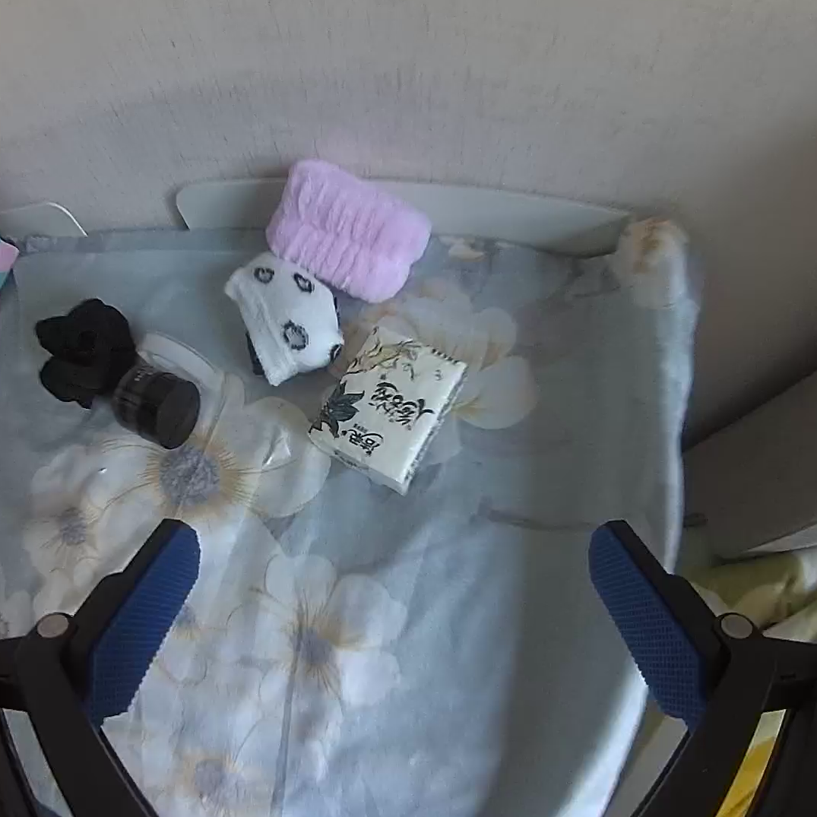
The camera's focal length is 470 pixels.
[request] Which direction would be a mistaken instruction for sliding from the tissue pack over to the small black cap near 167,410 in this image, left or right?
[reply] right
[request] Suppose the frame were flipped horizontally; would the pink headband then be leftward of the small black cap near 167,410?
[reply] yes
